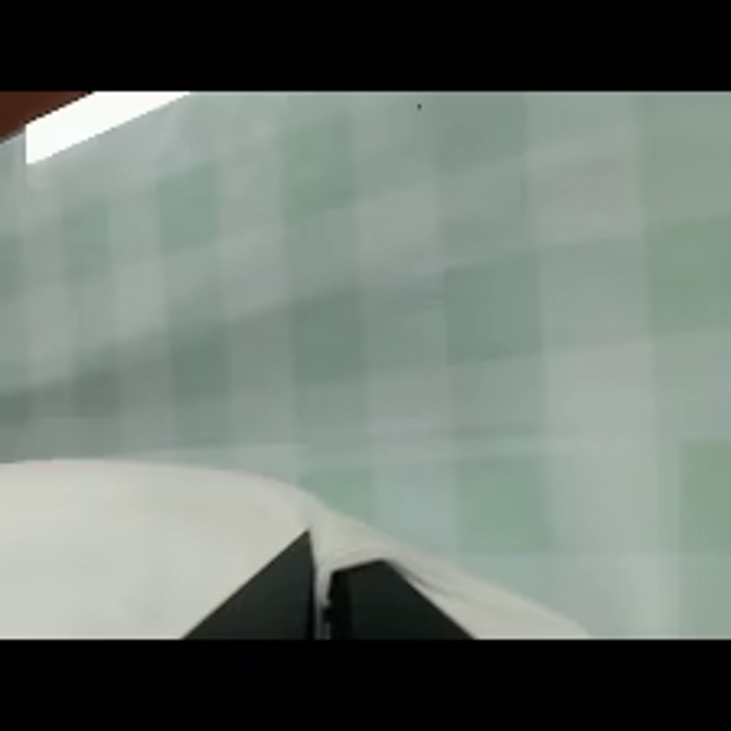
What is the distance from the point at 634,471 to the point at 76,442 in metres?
0.308

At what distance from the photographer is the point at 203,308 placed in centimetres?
38.8

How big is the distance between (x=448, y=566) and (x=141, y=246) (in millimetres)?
237

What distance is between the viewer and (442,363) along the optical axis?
1.039 ft

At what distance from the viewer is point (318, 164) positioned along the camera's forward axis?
13.72 inches

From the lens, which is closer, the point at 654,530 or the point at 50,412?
the point at 654,530

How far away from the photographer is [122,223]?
419mm

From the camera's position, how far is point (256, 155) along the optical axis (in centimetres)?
36.8

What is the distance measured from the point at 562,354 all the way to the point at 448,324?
4.9cm

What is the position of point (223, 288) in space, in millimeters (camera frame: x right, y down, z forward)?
(-48, -60, 381)

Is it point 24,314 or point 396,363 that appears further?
point 24,314

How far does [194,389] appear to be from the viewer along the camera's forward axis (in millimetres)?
393

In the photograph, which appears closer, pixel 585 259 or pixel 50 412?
pixel 585 259

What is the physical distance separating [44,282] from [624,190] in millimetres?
332

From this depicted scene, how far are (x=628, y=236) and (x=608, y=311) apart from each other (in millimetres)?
28

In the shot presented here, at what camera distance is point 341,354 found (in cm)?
34.4

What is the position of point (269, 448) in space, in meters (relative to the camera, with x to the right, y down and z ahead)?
(-0.024, 0.021, 0.366)

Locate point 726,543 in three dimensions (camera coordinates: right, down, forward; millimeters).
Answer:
(141, 47, 259)

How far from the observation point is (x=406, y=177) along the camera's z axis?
1.064ft

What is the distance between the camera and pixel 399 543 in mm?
330

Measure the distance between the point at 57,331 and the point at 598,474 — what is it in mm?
319
